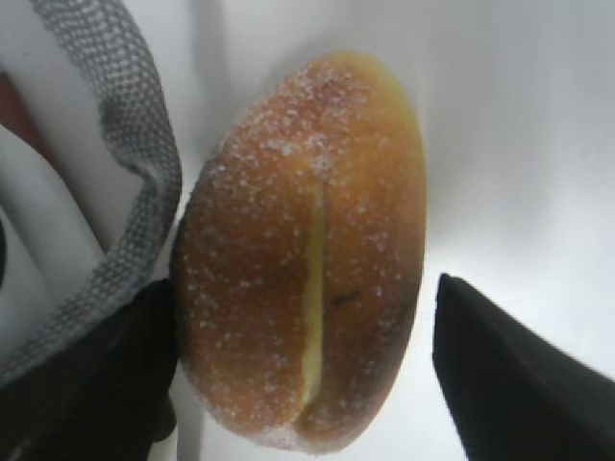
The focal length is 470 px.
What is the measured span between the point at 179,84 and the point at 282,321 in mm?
93

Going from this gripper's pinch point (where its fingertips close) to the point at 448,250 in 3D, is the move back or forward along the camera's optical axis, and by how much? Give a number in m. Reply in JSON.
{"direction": "forward", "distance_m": 0.029}

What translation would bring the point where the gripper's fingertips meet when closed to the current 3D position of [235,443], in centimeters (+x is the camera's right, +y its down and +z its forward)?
(-2.9, 7.0, 7.5)

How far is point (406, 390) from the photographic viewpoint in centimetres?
17.0

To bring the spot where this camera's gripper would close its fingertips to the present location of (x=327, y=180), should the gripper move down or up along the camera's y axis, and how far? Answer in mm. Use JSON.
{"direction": "up", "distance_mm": 32}

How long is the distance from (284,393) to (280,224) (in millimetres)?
36

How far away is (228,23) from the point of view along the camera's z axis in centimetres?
14.6

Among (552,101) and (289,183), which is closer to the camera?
(289,183)

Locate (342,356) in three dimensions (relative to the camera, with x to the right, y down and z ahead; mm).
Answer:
(7, 31, 102)

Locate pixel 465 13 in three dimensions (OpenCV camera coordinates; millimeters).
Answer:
(42, -54, 129)

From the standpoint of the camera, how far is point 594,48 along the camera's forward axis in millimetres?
125

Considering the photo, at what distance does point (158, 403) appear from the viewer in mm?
107

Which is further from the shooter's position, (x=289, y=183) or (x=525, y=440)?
(x=289, y=183)

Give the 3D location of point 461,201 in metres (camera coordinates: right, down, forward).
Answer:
(0.047, -0.004, 0.145)

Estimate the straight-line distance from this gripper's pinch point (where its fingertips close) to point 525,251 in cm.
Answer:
7.2

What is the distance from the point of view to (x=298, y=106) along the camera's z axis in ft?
0.34

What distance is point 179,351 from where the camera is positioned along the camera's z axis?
11.1 cm

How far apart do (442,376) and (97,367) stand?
7.8cm

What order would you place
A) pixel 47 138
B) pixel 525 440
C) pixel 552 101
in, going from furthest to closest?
pixel 47 138, pixel 552 101, pixel 525 440

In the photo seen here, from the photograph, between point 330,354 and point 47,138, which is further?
point 47,138

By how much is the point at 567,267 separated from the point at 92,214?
0.16 m

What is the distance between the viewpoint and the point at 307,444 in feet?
0.35

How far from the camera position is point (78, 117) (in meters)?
0.16

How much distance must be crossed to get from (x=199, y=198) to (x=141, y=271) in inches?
0.94

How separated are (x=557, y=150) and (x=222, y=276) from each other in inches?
3.94

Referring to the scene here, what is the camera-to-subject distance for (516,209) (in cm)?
14.2

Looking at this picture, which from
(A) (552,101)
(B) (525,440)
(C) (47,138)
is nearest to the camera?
(B) (525,440)
